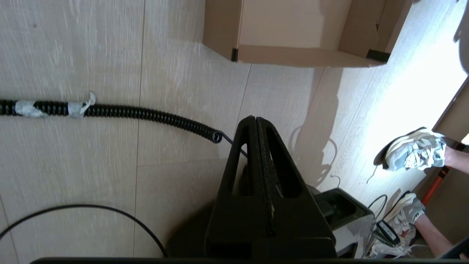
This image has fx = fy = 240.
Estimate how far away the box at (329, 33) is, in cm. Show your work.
Actual size ~ 34.2 cm
Edge pixels: (203, 33), (399, 33)
Size in the image = 399 - 203 = 196 px
Depth = focal length * actual size / size in the image = 240 * 34.2 / 196 = 41.9 cm
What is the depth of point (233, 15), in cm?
29.3
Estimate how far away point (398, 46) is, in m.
0.620
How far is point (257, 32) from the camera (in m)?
0.423
